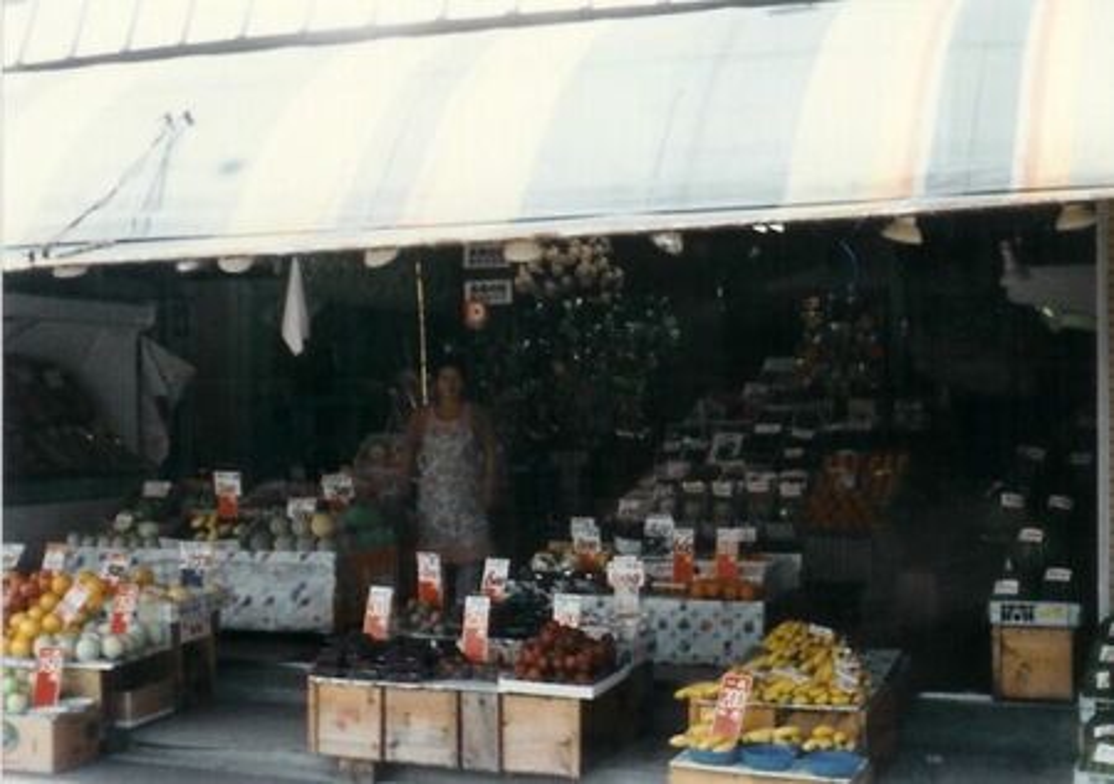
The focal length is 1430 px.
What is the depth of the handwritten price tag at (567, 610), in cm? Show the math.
Endpoints: (568, 593), (568, 626)
Actual size: about 16.5 cm
Apparent size = 626 - 593 = 33 px
Depth = focal length * actual size / apparent size = 1430 * 16.5 / 33 = 715.0 cm
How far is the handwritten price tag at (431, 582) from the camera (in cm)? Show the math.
Endpoints: (428, 551), (431, 607)
Actual size: about 31.0 cm
Apparent size = sqrt((431 - 428)^2 + (607 - 551)^2) = 56 px
Depth = focal length * actual size / apparent size = 1430 * 31.0 / 56 = 791.6 cm
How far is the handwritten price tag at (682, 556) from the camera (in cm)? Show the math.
Endpoints: (684, 527), (684, 585)
Actual size: about 32.6 cm
Apparent size = 585 - 527 = 58 px
Depth = focal length * actual size / apparent size = 1430 * 32.6 / 58 = 803.8 cm
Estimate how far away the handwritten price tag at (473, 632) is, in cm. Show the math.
Endpoints: (477, 595), (473, 661)
Actual size: about 33.1 cm
Apparent size = sqrt((477 - 473)^2 + (661 - 595)^2) = 66 px
Depth = focal length * actual size / apparent size = 1430 * 33.1 / 66 = 717.2 cm
